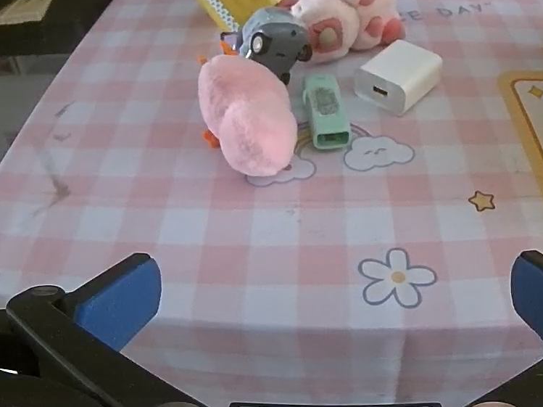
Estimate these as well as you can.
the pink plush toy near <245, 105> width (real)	0.053 meters
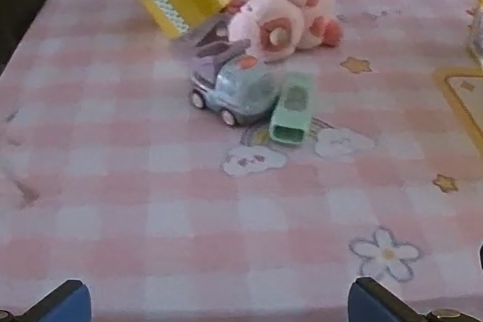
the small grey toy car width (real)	0.060 meters
